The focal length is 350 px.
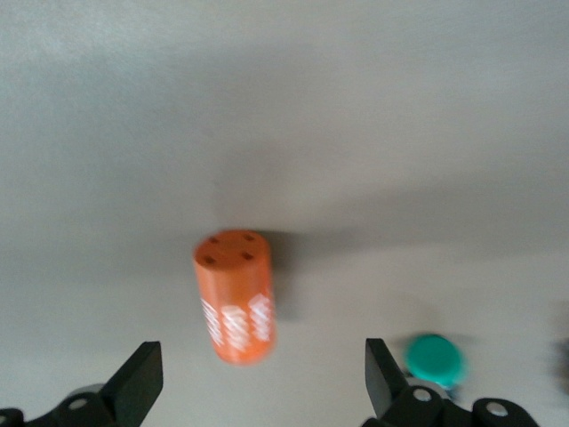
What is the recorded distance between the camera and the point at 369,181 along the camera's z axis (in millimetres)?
200

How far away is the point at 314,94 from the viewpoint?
0.588ft

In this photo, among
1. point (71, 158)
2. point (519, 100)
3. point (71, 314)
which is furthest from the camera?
point (71, 314)

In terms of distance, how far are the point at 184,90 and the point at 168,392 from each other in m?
0.28

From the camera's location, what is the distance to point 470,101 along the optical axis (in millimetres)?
173

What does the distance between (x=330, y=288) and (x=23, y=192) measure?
21.6 cm

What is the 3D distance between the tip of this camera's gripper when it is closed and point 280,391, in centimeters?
16.7

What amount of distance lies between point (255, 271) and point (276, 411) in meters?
0.19

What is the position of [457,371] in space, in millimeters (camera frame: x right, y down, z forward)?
(116, 105, 233)

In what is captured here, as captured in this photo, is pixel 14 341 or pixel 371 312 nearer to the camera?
pixel 371 312

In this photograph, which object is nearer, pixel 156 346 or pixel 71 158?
pixel 156 346

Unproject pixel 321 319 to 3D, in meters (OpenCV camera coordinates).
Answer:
(0.025, 0.076, 0.257)

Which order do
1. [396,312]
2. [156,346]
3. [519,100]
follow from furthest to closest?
[396,312]
[519,100]
[156,346]

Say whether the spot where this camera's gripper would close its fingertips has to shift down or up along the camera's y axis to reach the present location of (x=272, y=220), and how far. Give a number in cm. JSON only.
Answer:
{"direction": "up", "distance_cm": 6.1}

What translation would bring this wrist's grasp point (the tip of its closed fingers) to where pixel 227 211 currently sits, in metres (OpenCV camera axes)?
(-0.028, -0.066, 0.056)

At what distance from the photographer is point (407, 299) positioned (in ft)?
0.79

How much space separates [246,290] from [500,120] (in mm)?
165

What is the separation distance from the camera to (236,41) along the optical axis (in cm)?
17.0

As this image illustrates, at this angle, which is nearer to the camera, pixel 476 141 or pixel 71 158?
pixel 476 141

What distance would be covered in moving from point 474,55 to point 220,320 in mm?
198

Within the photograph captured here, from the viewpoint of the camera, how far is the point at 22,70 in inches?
7.37

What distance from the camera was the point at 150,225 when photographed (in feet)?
0.76

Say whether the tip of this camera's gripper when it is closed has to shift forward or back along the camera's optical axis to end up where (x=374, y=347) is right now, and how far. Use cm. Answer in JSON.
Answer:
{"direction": "back", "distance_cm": 2.6}

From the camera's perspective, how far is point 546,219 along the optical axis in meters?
0.20

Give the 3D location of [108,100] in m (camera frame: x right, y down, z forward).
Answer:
(-0.100, -0.066, 0.191)

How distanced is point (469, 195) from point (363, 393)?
7.67 inches

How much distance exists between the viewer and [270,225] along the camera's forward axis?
0.22 metres
